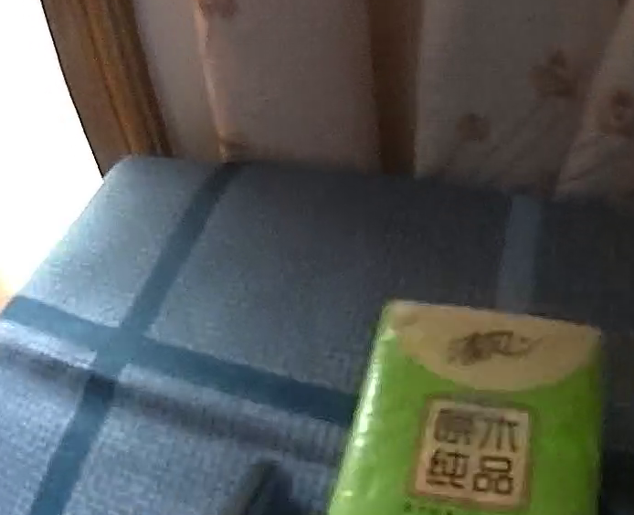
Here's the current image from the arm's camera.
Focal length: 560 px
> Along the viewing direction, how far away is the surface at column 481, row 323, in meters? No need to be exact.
~0.11 meters
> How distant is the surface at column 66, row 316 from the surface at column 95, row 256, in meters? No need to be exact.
~0.03 meters
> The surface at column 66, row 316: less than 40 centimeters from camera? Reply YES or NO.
YES
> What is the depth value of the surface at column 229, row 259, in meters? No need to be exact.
~0.18 meters
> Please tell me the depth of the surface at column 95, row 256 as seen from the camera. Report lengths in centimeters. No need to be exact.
~19 centimeters
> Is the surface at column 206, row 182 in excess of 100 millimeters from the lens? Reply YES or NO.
YES
